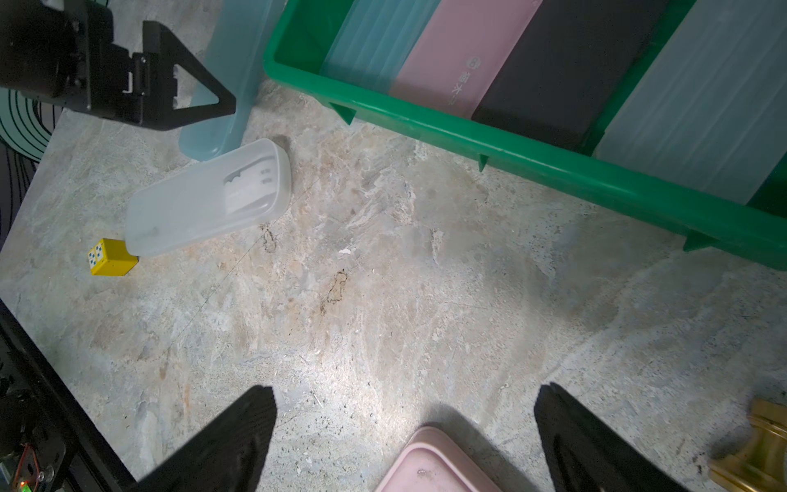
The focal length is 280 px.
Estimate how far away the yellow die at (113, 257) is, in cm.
30.3
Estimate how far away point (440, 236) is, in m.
0.212
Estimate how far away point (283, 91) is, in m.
0.287
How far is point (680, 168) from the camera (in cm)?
16.9
